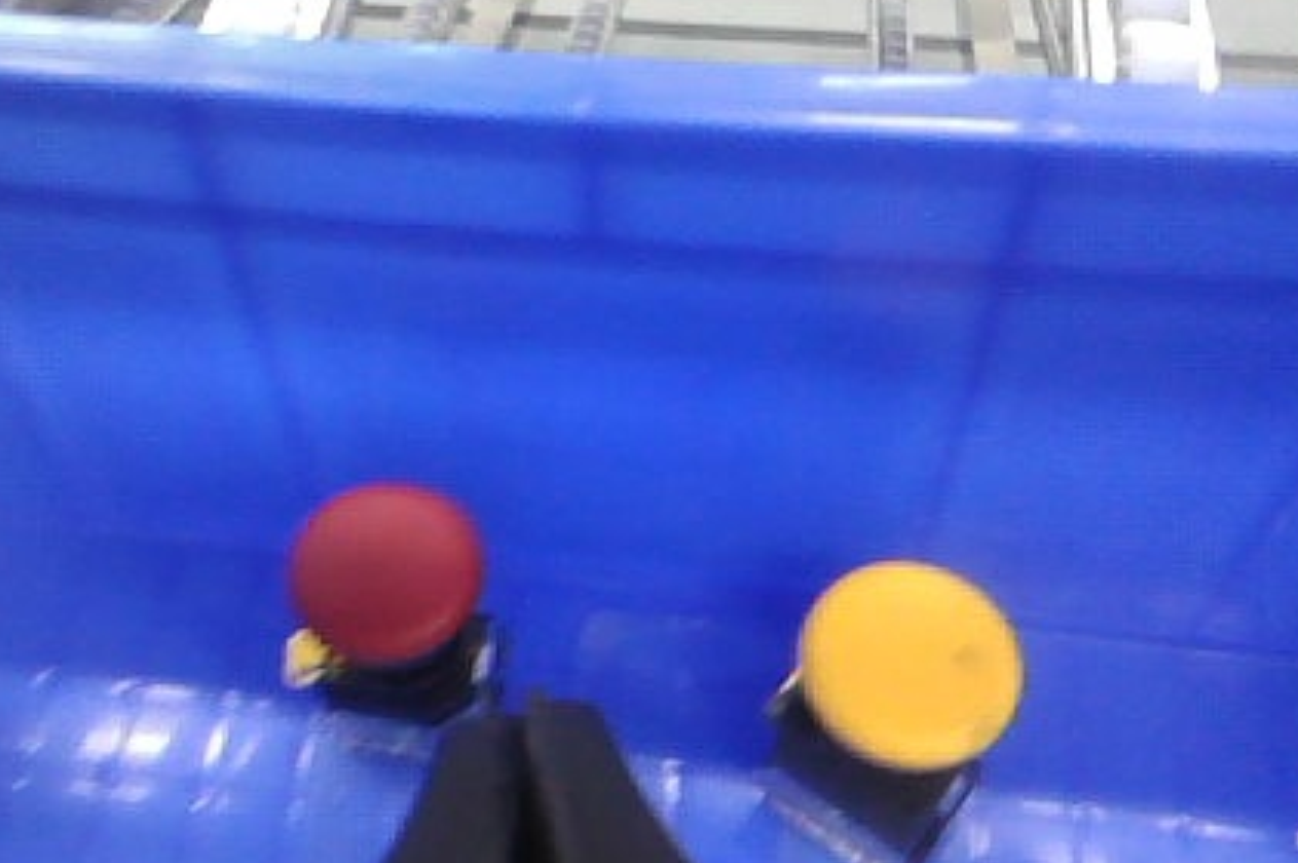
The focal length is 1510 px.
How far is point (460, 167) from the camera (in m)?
0.247
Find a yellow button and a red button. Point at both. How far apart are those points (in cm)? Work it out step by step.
Yellow button: at (914, 670), depth: about 26.3 cm
Red button: at (386, 571), depth: about 28.4 cm
Offset across the image: about 9.5 cm
Depth offset = 28.4 - 26.3 = 2.1 cm
Straight-line distance = sqrt(offset across the image^2 + depth offset^2) = sqrt(9.5^2 + 2.1^2) = 9.7 cm
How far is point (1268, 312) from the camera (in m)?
0.245
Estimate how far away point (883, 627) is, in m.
0.266
